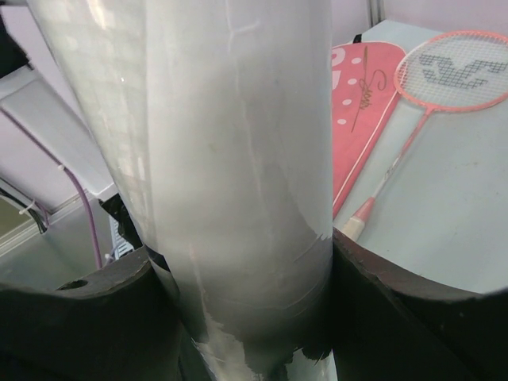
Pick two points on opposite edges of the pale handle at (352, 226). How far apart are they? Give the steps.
Actual size ~ 2.6 cm
Edges: (346, 222), (361, 233)
Size in the image = sqrt((361 - 346)**2 + (233 - 222)**2) = 19 px
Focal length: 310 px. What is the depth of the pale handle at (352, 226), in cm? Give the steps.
Depth = focal length * actual size / size in the image = 310 * 2.6 / 19 = 42.4 cm
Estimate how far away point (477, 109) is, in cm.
51.1
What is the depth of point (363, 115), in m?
0.576
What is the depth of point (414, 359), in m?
0.063
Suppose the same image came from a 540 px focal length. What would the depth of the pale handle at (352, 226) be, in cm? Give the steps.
Depth = focal length * actual size / size in the image = 540 * 2.6 / 19 = 73.9 cm
